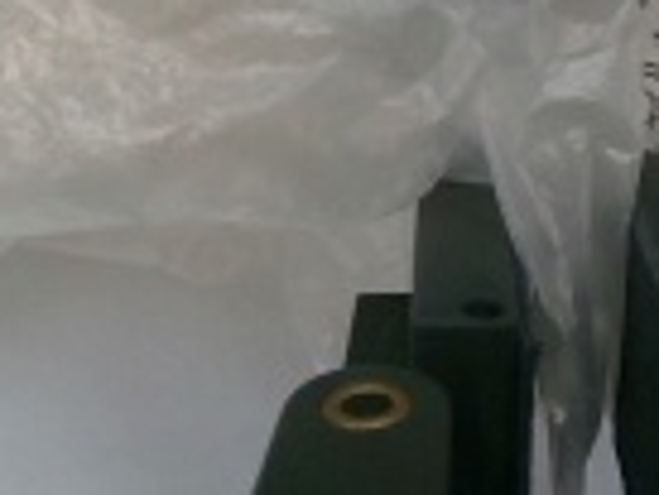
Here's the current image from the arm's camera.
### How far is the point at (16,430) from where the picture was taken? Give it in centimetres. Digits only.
14.3

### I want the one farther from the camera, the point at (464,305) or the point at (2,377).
point at (2,377)

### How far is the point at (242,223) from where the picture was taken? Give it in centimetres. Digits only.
13.5

